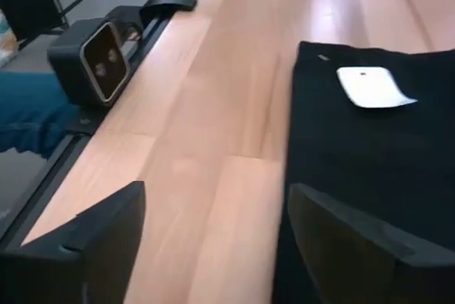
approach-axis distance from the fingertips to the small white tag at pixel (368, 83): 0.105m
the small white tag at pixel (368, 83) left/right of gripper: right
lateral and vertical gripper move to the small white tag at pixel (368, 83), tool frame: right 0.110m; up 0.024m
